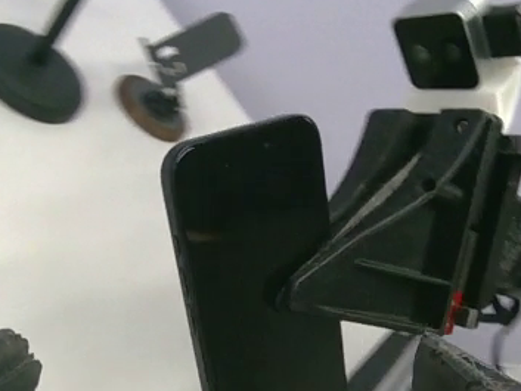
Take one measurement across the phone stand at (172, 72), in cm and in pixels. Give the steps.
Actual size ≈ 13.8 cm
Opposite edges: (137, 126), (209, 16)
Size in the image = sqrt((209 - 137)^2 + (126 - 16)^2) = 131 px
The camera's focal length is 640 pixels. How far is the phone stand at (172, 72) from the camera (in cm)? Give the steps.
Distance from the camera = focal length * actual size / size in the image = 640 * 13.8 / 131 = 67.4 cm
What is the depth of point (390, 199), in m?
0.28
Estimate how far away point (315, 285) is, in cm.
25.4
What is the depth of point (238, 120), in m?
0.86
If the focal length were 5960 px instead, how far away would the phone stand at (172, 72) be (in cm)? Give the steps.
Distance from the camera = focal length * actual size / size in the image = 5960 * 13.8 / 131 = 627.8 cm
